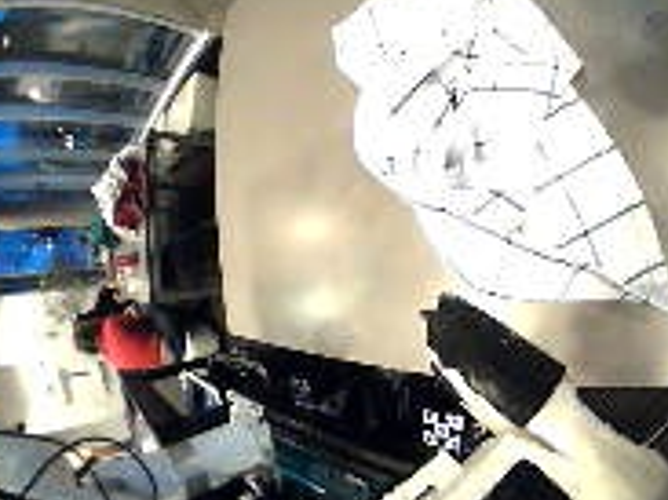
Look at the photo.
From the lens, the point at column 363, row 304 is about 0.348 metres away.
Of the point at column 246, row 250 and the cloth at column 520, row 122, nearest the camera position is the cloth at column 520, row 122.
The distance from the camera to the point at column 417, row 133 comes out to 0.243 metres.
The point at column 151, row 268 is at a depth of 1.207 metres.
